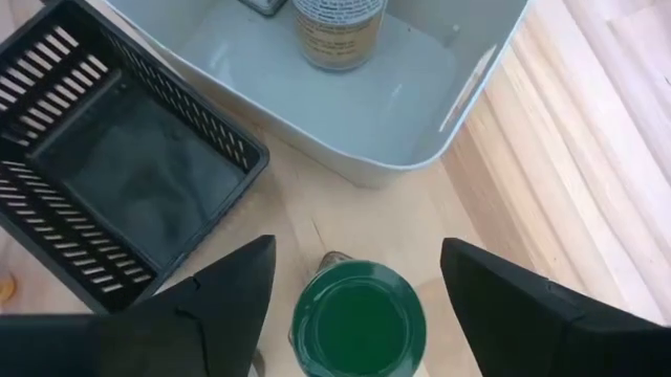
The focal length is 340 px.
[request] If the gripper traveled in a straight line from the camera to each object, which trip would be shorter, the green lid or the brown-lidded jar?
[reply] the green lid
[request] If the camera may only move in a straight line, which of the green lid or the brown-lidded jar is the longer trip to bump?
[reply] the brown-lidded jar
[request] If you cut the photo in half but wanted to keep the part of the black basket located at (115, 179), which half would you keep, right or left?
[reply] left
